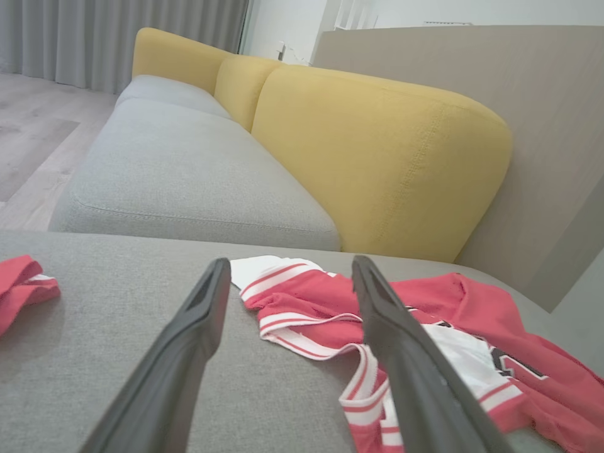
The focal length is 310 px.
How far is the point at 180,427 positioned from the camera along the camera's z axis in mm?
59

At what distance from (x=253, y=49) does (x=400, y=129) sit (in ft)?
8.632

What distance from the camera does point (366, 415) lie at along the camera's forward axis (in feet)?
0.689

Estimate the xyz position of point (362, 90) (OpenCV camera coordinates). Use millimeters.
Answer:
(158, -354, 819)

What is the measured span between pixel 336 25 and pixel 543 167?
4.655 ft

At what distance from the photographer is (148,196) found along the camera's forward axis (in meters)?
0.528

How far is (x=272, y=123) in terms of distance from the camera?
130.6 cm

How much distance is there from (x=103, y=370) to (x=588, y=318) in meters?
1.057

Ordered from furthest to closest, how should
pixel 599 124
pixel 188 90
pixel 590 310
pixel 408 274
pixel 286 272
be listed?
pixel 188 90 > pixel 590 310 > pixel 599 124 > pixel 408 274 > pixel 286 272

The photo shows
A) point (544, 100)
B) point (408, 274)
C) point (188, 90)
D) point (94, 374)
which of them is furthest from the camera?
point (188, 90)

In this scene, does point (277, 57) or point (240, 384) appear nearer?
point (240, 384)

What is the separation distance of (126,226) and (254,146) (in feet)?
2.380

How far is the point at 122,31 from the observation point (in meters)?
2.874

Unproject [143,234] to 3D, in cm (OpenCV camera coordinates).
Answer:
(-26.5, 1.4, 50.1)

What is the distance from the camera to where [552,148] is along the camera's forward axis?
2.241 ft

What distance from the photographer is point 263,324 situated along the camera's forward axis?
0.899ft

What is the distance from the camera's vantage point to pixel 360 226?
0.728 metres

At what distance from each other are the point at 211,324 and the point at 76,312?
0.736 feet

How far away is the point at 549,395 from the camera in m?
0.297

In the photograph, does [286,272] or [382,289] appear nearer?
[382,289]

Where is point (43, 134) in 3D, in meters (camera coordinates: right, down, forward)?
(-1.370, -0.492, 1.553)

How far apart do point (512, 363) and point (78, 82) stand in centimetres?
383.8

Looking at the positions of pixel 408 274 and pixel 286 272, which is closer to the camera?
pixel 286 272
